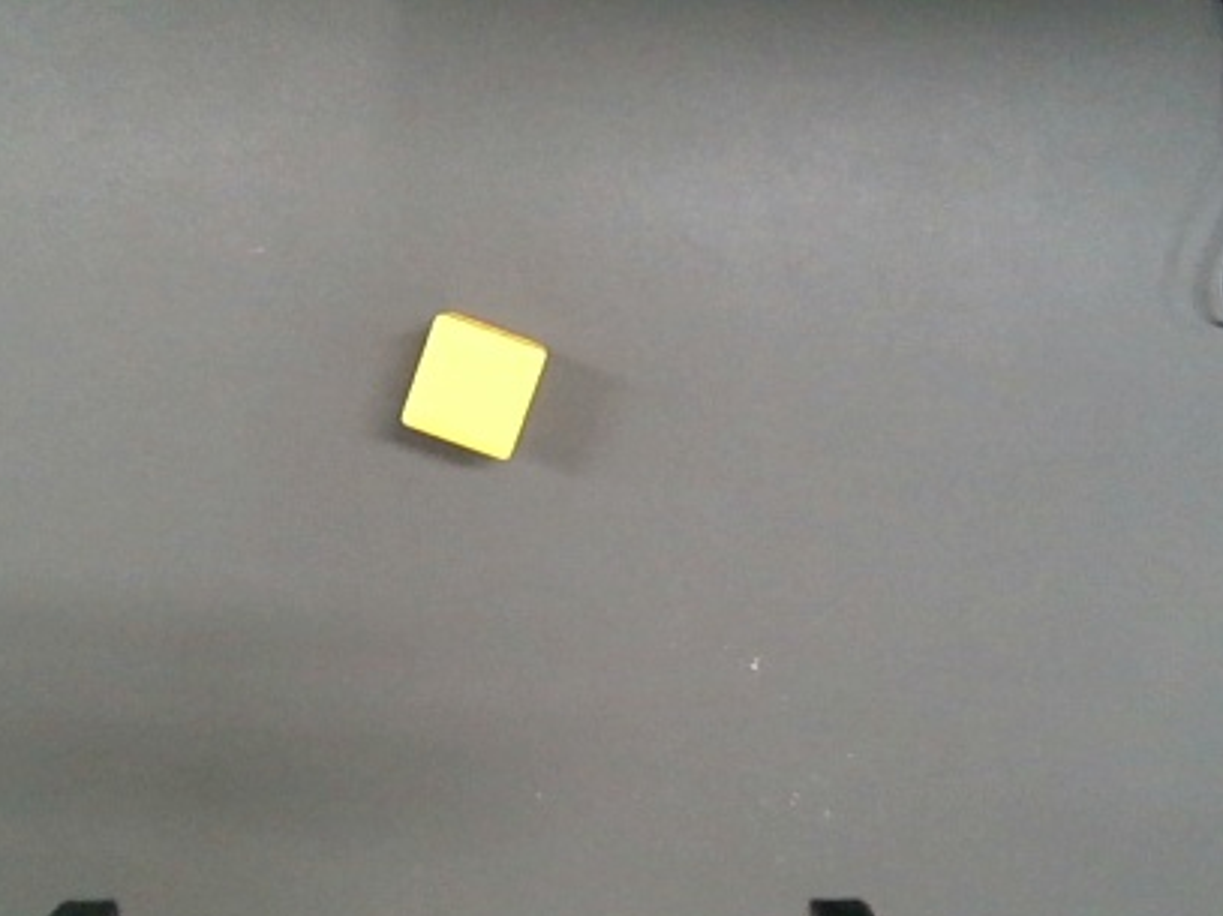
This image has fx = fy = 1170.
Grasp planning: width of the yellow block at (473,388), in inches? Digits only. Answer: 2.0
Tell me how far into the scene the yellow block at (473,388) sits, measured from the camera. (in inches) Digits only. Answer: 19.7
